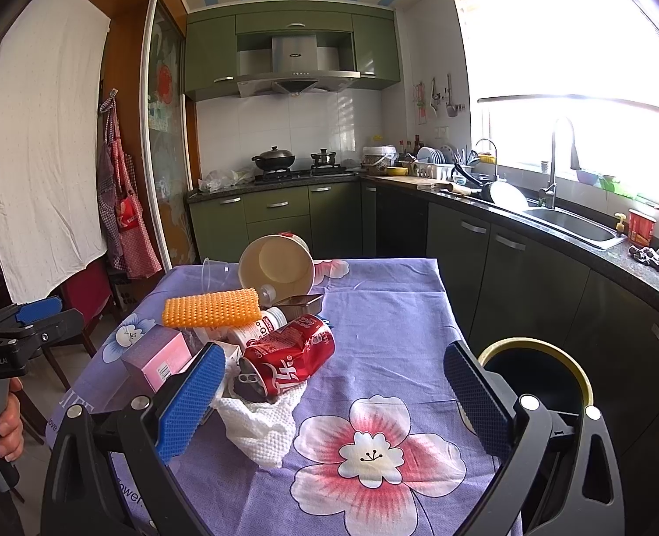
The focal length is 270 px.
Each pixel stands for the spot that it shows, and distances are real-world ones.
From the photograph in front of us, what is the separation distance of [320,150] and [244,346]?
2064 mm

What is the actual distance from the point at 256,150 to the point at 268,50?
100.3 centimetres

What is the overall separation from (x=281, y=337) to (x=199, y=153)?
7.576 feet

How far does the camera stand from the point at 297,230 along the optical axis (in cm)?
198.1

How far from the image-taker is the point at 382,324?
416 mm

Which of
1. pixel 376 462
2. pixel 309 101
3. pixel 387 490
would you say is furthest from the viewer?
pixel 309 101

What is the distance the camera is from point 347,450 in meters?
0.223

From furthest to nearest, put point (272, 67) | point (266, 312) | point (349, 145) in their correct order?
point (349, 145)
point (272, 67)
point (266, 312)

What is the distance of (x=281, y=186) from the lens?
1.834m

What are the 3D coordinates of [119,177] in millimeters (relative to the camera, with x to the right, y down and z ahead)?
(-1077, -471, 1013)

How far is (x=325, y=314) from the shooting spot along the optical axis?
45.3 cm

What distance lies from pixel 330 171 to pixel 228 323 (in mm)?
1935

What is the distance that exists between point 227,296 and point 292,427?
212 millimetres

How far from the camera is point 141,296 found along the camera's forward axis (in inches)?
52.70

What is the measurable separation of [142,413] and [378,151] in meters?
1.912

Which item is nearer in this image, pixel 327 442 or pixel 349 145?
pixel 327 442

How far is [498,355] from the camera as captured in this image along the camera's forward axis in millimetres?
389

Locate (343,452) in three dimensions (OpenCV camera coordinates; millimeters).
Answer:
(14, 182, 221)

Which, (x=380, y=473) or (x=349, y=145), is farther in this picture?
(x=349, y=145)

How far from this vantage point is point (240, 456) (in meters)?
0.215

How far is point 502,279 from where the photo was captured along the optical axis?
0.787m

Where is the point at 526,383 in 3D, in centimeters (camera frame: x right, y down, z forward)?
(38.1, 22.1, 38.1)

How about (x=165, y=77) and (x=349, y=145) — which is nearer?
(x=165, y=77)
